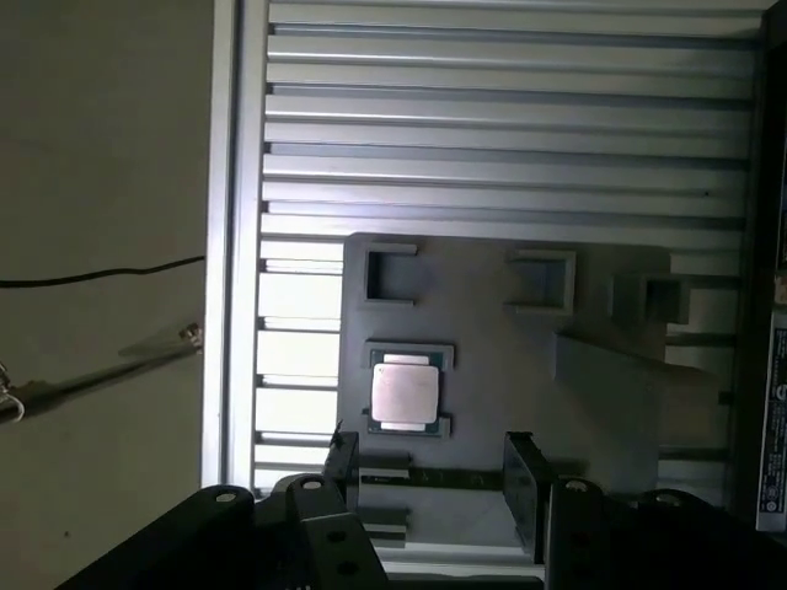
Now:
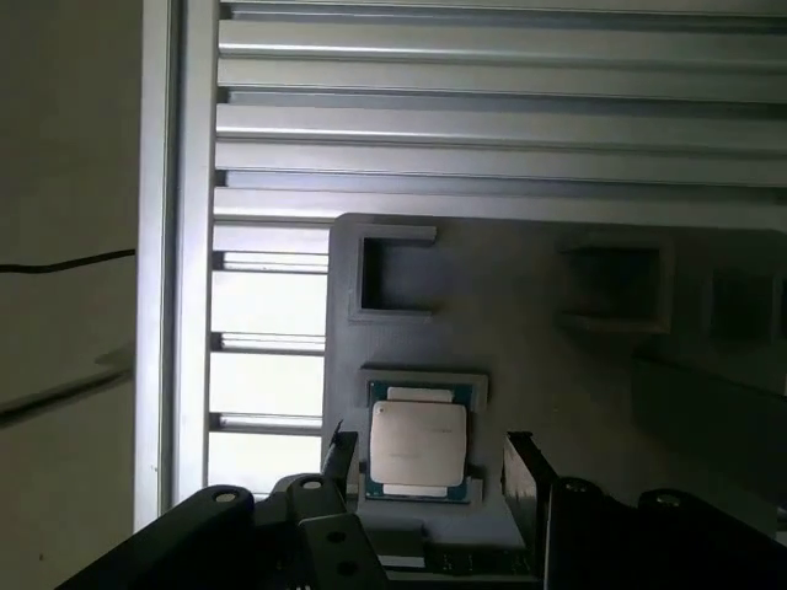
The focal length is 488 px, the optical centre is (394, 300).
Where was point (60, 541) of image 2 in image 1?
[80, 520]
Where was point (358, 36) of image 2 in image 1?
[364, 106]
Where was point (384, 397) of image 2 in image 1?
[381, 361]
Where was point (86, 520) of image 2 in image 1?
[104, 500]
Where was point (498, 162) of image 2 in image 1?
[463, 197]
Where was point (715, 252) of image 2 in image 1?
[614, 261]
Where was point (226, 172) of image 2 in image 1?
[270, 202]
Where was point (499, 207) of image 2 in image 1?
[464, 228]
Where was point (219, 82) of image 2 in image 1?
[265, 136]
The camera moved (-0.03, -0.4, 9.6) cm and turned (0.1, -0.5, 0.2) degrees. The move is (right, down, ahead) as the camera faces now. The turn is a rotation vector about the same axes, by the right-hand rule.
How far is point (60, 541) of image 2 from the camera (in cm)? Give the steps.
Match in image 1: (80, 520)
Lens distortion: small
Corrected for the turn = (80, 520) rotated by (-0.1, 0.5, -0.2) degrees = (87, 521)
Disparity in x = 87 - 60 = 27 px
Pixels from centre = 87 - 394 = -307 px
Depth = (focal length * move right - pixels from centre * move ahead) / disparity = (488 * (-0.03) - (-307) * 9.6) / 27 = (-14.64 - (-2947.2)) / 27 = 2932.56 / 27 = 108.6 cm
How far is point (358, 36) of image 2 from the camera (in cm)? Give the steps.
Match in image 1: (364, 106)
Lens distortion: small
Corrected for the turn = (364, 106) rotated by (-0.1, 0.5, -0.2) degrees = (368, 107)
Disparity in y = 107 - 36 = 71 px
Pixels from centre = 107 - 300 = -193 px
Depth = (focal length * move down - pixels from centre * move ahead) / disparity = (488 * (-0.4) - (-193) * 9.6) / 71 = (-195.2 - (-1852.8)) / 71 = 1657.6 / 71 = 23.3 cm
